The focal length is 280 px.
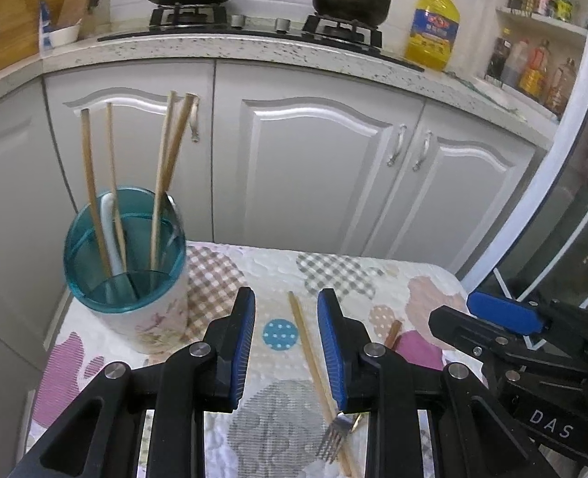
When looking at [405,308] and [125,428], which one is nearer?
[125,428]

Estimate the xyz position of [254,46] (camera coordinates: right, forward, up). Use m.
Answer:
(-0.068, 0.413, 0.339)

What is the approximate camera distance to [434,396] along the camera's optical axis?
6.6 cm

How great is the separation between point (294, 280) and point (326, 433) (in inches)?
7.90

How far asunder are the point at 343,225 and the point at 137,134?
0.573 m

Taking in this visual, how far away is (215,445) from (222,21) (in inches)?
35.55

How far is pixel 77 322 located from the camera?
264 mm

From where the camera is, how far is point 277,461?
8.30 inches

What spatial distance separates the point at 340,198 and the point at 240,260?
390mm

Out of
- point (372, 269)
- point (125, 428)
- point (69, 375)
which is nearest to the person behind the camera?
point (125, 428)

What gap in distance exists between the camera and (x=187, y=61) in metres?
0.436

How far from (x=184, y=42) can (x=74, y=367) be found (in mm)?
532

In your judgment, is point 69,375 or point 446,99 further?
point 446,99

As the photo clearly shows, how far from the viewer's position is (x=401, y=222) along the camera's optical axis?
0.769 metres

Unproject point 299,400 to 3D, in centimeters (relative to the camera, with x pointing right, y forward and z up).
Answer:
(0.7, 26.2, -17.0)

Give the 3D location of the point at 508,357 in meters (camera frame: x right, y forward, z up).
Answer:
(0.091, 0.086, -0.050)

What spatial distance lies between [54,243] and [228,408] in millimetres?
831

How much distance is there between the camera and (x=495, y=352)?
0.095m

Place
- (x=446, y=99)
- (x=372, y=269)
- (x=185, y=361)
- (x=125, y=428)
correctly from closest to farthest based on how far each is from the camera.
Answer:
(x=125, y=428), (x=185, y=361), (x=372, y=269), (x=446, y=99)

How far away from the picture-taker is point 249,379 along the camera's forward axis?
271 mm

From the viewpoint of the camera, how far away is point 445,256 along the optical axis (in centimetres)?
89.5

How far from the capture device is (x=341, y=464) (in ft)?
0.701

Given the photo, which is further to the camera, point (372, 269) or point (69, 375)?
point (372, 269)
